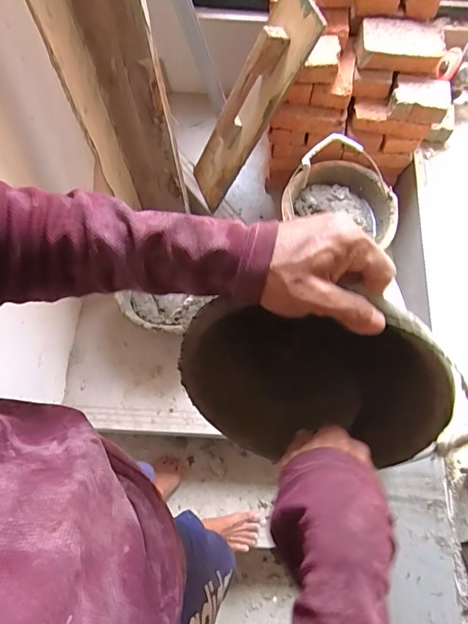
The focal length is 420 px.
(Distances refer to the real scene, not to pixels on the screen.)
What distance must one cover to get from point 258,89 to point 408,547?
1010 mm

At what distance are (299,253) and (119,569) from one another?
9.12 inches

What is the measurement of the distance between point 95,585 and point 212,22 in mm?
1274

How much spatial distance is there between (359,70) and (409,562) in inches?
40.96

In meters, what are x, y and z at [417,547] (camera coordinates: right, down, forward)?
(0.362, 0.465, 0.837)

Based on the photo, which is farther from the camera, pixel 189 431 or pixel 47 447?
pixel 189 431

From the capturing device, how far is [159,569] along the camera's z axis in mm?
317

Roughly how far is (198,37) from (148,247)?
3.618ft

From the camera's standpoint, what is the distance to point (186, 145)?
4.259 feet

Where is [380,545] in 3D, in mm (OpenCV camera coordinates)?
(94, 149, 270)

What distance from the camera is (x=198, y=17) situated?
3.656 ft

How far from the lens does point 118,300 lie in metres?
1.051

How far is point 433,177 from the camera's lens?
39.48 inches

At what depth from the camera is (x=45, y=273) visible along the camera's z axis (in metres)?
0.320

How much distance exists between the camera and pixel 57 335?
107.2 centimetres

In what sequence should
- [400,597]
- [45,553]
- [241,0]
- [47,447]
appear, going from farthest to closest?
[241,0] → [400,597] → [47,447] → [45,553]

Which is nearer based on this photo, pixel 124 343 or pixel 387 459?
pixel 387 459

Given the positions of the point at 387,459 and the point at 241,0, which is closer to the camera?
the point at 387,459

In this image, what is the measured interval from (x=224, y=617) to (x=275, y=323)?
3.742 feet

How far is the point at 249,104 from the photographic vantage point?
93.5cm

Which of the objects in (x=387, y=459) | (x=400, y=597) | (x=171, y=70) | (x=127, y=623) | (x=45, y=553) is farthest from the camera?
(x=171, y=70)

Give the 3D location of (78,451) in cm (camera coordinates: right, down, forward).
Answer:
(-10.6, 9.4, 28.7)

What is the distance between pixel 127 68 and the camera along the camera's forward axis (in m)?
0.815
